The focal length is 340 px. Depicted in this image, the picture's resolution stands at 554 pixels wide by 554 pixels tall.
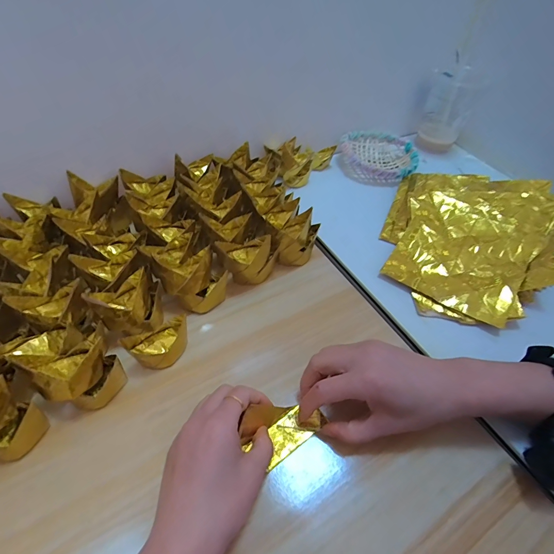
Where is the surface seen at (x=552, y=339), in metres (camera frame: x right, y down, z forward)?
(0.326, 0.074, 0.398)

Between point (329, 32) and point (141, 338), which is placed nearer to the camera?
point (141, 338)

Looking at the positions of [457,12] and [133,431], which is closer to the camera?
[133,431]

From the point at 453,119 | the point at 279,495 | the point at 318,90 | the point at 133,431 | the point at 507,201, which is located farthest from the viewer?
the point at 318,90

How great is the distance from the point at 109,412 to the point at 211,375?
3.64 inches

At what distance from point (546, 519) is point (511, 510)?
1.02 inches

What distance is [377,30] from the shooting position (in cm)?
57.5

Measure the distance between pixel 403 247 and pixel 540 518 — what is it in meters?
0.281

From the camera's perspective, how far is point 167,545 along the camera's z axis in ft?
0.641

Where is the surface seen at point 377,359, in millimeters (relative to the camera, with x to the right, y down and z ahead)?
(78, 64, 261)

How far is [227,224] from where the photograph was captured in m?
0.398

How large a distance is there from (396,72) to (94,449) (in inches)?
27.28

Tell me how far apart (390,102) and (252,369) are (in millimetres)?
569

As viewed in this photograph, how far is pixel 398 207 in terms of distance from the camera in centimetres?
49.0

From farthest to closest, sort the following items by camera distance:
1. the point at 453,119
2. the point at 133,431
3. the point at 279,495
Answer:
the point at 453,119 > the point at 133,431 > the point at 279,495

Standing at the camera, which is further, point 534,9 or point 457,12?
point 457,12

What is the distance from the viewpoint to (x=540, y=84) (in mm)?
386

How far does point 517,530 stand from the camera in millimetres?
255

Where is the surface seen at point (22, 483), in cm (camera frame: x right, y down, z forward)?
(-19.6, 15.9, 26.0)

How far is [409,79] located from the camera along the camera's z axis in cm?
58.0

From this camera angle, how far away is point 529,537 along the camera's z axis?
252mm

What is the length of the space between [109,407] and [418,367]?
26.7 centimetres

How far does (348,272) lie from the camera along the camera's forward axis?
1.351 ft
